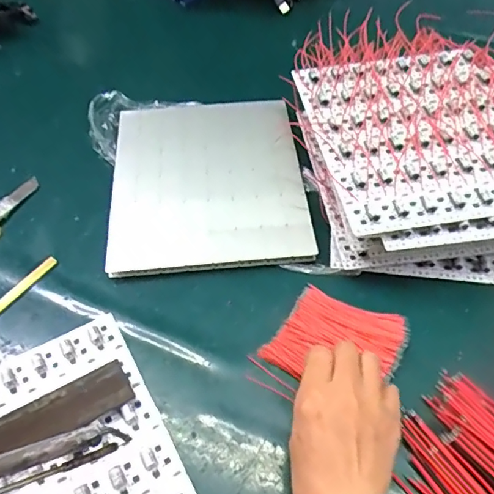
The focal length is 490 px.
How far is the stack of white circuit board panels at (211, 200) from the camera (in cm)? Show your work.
Edge pixels: (106, 235), (315, 235)
Actual span: about 22.5 cm
Span in the image = 315 - 106 = 209 px
Distance from the camera = focal length * actual span / span in the image = 490 * 22.5 / 209 = 52.8 cm
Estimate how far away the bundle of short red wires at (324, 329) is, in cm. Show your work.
Edge pixels: (260, 347), (405, 346)
Actual span: about 12.8 cm
Span in the image = sqrt((405 - 260)^2 + (347 - 346)^2) = 145 px
Distance from the camera = focal length * actual span / span in the image = 490 * 12.8 / 145 = 43.3 cm
